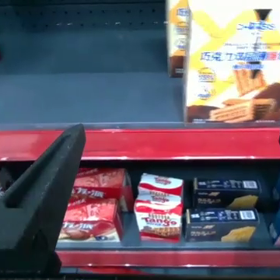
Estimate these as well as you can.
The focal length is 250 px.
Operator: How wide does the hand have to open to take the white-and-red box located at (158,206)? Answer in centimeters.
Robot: 10.0 cm
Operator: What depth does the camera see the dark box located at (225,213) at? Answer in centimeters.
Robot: 57.5 cm
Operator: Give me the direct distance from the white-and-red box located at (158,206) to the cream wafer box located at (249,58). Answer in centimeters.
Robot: 38.9 cm
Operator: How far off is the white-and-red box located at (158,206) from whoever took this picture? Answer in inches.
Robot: 21.6 in
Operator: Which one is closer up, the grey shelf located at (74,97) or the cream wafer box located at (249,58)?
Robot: The cream wafer box
